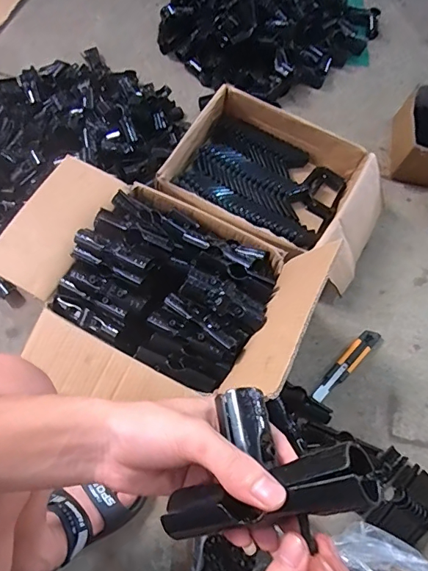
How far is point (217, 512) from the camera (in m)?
0.25
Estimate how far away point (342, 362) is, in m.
0.82
